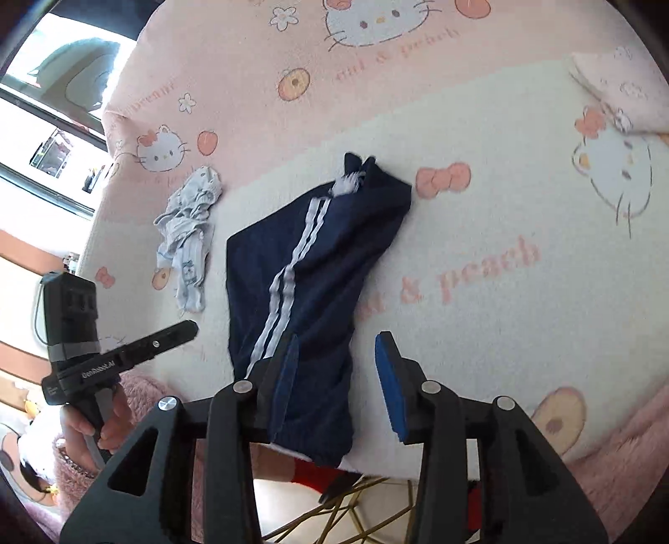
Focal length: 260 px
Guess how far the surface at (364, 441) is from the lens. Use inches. 6.6 in.
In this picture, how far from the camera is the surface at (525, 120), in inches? 6.0 in.
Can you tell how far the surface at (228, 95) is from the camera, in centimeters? 40.2 cm.
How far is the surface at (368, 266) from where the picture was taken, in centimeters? 20.5 cm.
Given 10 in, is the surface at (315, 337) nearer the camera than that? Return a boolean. True
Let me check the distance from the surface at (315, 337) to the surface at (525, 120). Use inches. 10.6 in.
